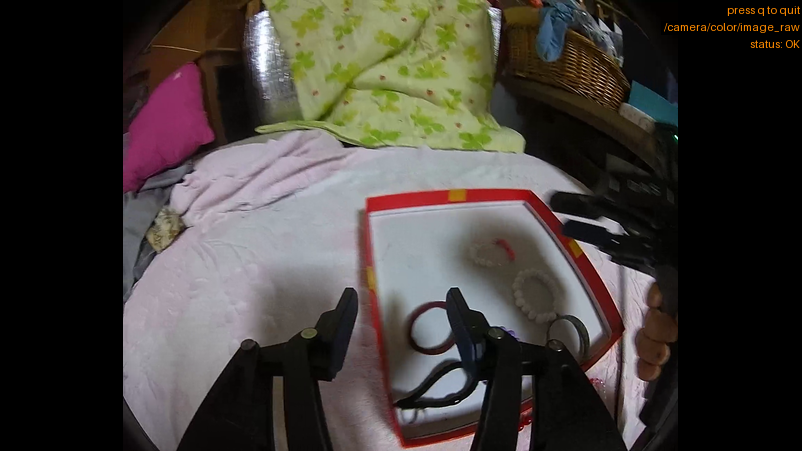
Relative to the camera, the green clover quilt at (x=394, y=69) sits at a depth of 21.5 in.
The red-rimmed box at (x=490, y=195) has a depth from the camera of 11.6 in.
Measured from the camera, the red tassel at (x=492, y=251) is 9.2 in away.
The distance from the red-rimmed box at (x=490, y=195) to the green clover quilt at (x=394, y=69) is 22.7 in.
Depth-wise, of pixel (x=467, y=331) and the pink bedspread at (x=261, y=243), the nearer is pixel (x=467, y=331).
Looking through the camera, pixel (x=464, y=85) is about 23.0 in away.
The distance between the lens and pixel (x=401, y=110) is 22.4 in.
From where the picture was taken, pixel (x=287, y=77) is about 21.4 in away.
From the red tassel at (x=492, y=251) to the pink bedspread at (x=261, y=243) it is 12.0 in.
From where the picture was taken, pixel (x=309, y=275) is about 8.5 in away.
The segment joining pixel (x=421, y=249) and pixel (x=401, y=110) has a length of 20.5 in.
